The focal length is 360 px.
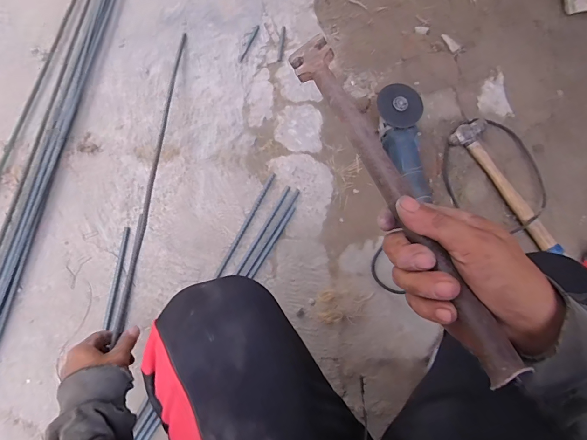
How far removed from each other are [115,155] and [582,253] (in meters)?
1.00

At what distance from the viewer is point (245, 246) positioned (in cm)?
72.0

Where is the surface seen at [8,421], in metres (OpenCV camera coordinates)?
(-0.485, 0.345, 0.644)

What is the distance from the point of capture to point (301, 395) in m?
0.35

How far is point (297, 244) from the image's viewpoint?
0.72 metres

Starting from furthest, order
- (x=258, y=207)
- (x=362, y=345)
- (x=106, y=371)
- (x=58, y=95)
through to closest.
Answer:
(x=58, y=95) > (x=258, y=207) > (x=362, y=345) > (x=106, y=371)

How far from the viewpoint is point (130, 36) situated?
2.890ft

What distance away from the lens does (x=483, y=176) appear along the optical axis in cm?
73.4

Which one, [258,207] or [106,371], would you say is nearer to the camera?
[106,371]

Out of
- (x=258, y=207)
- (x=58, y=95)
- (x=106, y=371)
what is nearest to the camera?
(x=106, y=371)

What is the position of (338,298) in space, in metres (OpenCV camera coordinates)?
(0.088, 0.150, 0.676)

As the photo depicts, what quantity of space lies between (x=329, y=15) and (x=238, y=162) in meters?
0.46

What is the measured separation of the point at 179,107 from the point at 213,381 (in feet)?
2.22

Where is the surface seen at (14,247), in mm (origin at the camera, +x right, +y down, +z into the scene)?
(-545, 55, 738)

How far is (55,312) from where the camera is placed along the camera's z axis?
27.61 inches

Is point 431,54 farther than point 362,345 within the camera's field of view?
Yes

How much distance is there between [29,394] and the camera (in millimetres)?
660

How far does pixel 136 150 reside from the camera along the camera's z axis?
0.79 meters

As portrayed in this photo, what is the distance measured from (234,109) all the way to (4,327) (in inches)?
24.10

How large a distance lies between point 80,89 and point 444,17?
0.91 meters

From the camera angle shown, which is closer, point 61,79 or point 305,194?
point 305,194

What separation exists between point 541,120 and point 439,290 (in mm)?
798

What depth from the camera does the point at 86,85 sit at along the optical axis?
2.767 feet
